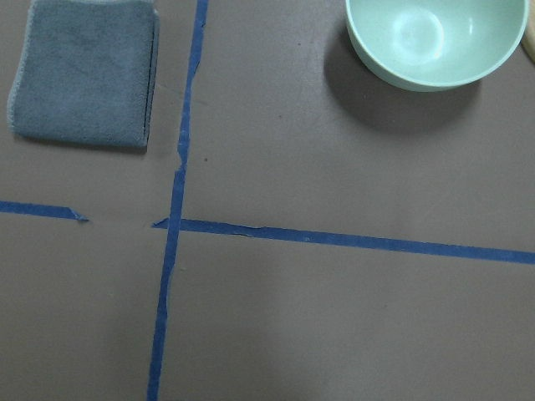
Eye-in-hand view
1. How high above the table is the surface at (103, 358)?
Relative to the table, the height of the surface at (103, 358) is 0.0 centimeters.
